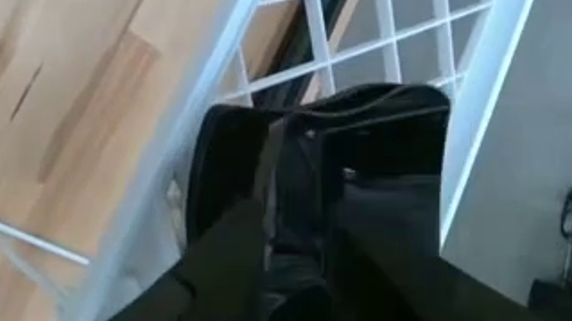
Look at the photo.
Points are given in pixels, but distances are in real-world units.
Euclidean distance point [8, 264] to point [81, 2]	13.6 cm.
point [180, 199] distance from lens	15.6 cm.
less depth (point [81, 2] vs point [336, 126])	Point [336, 126].
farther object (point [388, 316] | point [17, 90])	Point [17, 90].
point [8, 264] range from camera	28.0 cm.
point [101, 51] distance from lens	29.3 cm.
